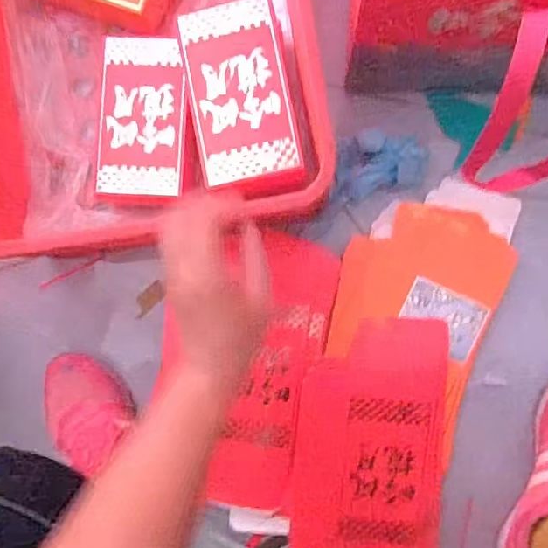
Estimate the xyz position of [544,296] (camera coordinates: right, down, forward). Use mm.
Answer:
(302, 25, 564)

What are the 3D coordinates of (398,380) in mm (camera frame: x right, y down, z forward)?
(133, 113, 540)

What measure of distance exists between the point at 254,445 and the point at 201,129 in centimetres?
33.0

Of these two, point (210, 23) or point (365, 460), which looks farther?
point (365, 460)

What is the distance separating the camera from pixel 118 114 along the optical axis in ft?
1.714

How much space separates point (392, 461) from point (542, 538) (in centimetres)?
15.1

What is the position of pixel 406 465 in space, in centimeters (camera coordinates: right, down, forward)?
(14.2, 20.4, 54.2)

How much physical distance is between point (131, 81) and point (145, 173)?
9.9 centimetres

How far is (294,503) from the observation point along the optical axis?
0.552 m

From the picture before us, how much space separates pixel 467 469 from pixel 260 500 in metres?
0.233

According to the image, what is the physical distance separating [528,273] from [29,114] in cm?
58.2

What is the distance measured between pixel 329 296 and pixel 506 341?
20.8 centimetres

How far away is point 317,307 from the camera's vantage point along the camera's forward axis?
1.813 feet

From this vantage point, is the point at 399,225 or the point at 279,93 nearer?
the point at 279,93

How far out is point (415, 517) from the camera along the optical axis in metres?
0.547

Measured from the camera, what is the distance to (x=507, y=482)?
573mm

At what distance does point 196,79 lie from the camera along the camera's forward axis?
1.541 ft

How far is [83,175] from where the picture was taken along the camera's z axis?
1.872 feet

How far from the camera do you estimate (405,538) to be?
0.551 m

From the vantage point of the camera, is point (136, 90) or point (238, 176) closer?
point (238, 176)

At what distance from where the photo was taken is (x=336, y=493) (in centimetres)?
54.8
